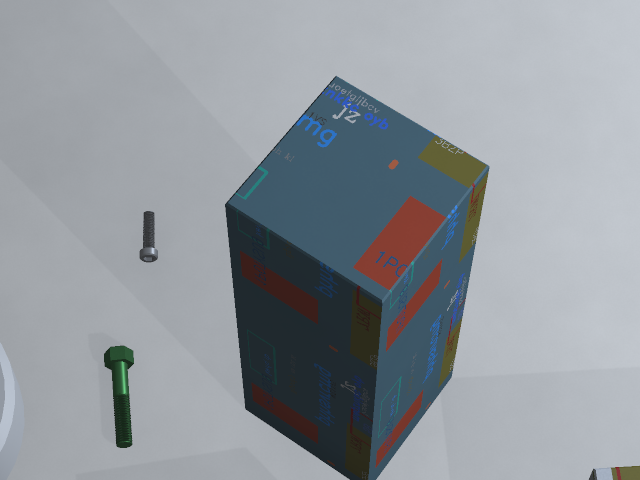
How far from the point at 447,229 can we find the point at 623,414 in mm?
213

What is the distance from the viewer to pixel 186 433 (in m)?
0.766

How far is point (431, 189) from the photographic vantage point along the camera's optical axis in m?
0.602

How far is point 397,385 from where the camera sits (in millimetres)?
680

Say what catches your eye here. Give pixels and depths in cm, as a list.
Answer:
- bolt [148, 238]: 80.9 cm

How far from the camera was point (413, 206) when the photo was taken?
0.598 meters

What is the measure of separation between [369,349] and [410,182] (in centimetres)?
6.8

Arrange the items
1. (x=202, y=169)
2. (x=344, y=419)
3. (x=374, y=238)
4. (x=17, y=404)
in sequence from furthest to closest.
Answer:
(x=202, y=169)
(x=17, y=404)
(x=344, y=419)
(x=374, y=238)

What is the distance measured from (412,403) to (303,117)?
6.80 inches

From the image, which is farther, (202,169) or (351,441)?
(202,169)

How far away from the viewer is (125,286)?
80.4 centimetres

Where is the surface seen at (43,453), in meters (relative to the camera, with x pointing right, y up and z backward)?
(-0.132, -0.102, -0.761)

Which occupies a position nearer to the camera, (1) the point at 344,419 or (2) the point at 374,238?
(2) the point at 374,238

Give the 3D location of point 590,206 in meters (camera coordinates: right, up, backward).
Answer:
(0.140, 0.017, -0.827)

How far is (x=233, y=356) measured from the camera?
2.577ft

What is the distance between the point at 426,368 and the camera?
71.4cm

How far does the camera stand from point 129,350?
0.777 m

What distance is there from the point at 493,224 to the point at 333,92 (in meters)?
0.221
